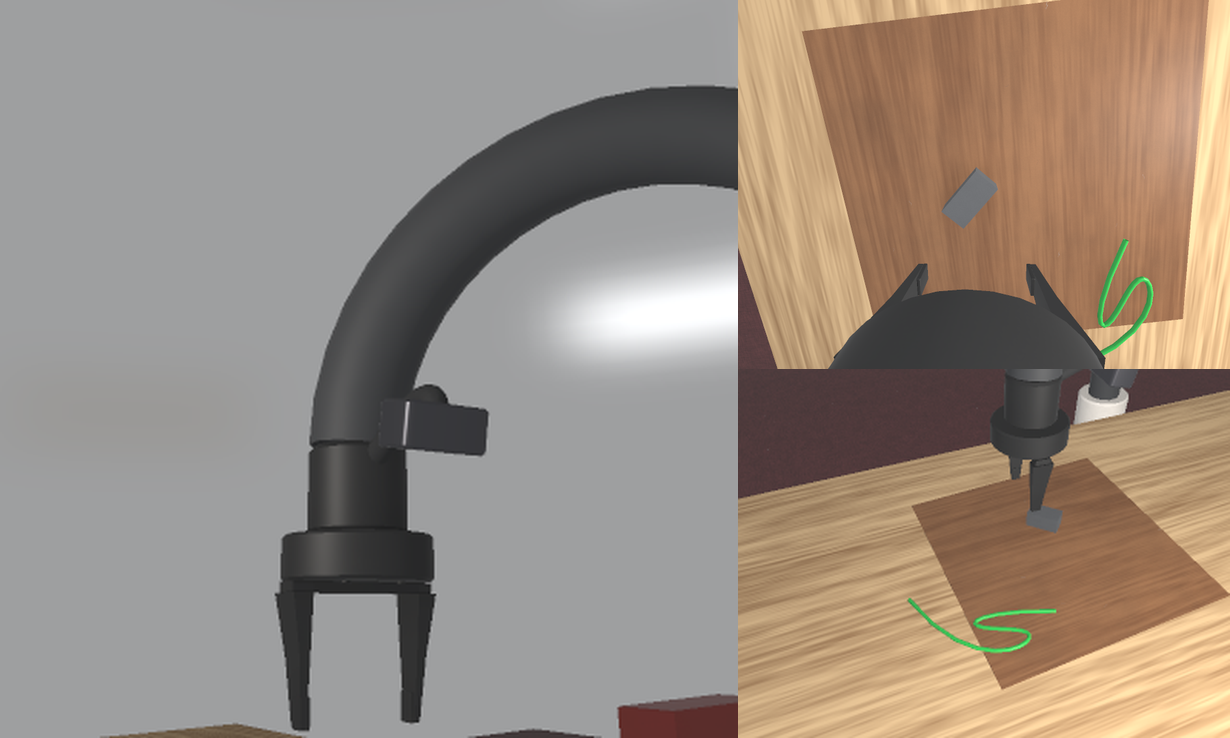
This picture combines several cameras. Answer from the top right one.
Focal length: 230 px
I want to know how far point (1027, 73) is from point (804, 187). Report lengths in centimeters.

approx. 20.6 centimetres

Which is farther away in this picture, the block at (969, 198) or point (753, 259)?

point (753, 259)

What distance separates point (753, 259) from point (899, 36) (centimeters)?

approx. 23.5 centimetres

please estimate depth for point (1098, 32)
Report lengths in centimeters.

approx. 17.3 centimetres

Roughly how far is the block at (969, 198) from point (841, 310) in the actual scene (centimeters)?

approx. 17.3 centimetres

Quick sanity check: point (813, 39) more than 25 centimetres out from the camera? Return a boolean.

false

